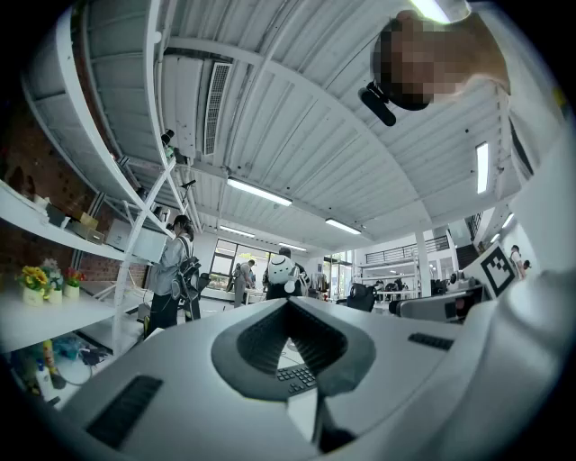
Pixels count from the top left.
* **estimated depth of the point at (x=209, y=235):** 4.79 m.
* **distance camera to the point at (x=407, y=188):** 2.07 m.
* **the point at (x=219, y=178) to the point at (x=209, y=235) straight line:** 3.32 m.
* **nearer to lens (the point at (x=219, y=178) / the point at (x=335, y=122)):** The point at (x=335, y=122).
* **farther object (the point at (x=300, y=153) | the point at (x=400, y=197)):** The point at (x=400, y=197).
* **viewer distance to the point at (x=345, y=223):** 2.99 m.
